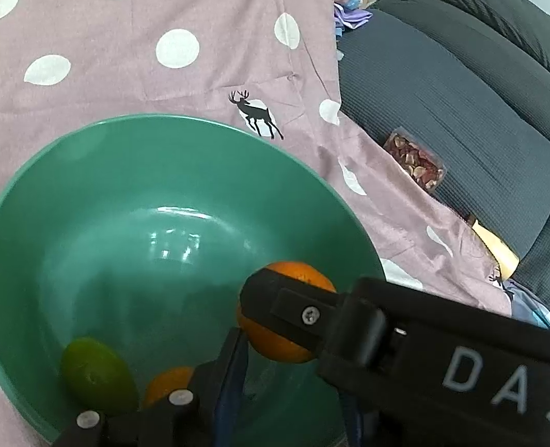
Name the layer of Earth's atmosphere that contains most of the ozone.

Most of the ozone is in the stratosphere.

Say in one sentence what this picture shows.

A black robotic gripper is holding a round orange fruit over a green bowl that has a green fruit and another orange one in it.

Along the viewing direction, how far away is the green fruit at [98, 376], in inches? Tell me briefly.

That's 4.7 in.

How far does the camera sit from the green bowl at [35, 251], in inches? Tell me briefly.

Estimated at 5.6 in.

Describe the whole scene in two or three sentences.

A glossy green bowl sits on a dusty pink cloth printed with white dots and a dark deer, with a green fruit and an orange fruit inside it. A black gripper reaches in from the lower right, with a round orange fruit at its jaws. Behind the cloth is a dark grey cushioned surface, with a clear packet of reddish-brown pieces and a yellow object near the cloth's edge.

